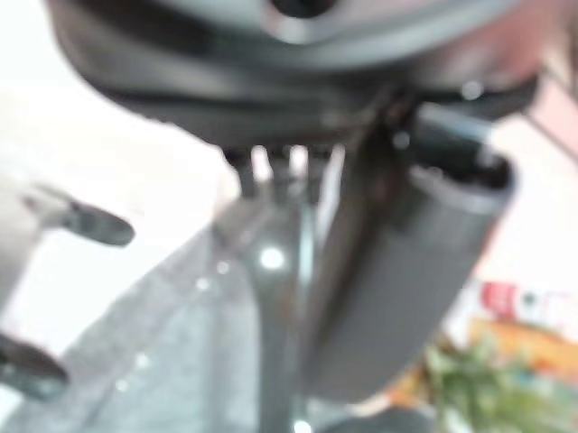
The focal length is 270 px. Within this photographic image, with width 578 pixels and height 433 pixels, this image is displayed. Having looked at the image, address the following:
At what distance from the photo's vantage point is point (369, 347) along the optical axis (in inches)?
2.89

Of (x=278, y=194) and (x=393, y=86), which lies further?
(x=278, y=194)

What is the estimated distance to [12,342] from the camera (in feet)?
0.520

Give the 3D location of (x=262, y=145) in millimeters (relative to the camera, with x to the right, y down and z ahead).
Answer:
(-11, -24, 78)

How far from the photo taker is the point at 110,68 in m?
0.047

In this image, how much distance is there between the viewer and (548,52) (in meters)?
0.049

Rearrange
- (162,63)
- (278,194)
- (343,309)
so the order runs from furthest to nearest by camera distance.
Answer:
1. (278,194)
2. (343,309)
3. (162,63)

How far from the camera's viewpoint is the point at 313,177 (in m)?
0.130

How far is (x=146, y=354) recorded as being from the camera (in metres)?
0.218

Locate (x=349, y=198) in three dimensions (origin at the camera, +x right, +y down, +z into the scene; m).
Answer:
(0.010, -0.007, 0.057)

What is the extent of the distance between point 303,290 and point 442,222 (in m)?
0.221

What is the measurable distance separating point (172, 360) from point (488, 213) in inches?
9.88

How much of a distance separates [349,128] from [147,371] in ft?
0.802

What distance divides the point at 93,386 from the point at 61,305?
0.960ft

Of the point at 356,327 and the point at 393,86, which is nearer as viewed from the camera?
the point at 393,86

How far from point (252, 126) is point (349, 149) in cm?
2.5

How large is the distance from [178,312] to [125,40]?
0.737 feet

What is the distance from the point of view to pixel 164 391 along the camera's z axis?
22.1cm

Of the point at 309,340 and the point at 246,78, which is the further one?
the point at 309,340

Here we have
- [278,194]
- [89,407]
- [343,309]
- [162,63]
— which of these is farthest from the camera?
[89,407]

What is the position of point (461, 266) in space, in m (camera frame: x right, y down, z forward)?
(0.029, 0.007, 0.051)

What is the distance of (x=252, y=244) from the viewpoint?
25.3 centimetres

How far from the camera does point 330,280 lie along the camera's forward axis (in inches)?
2.67
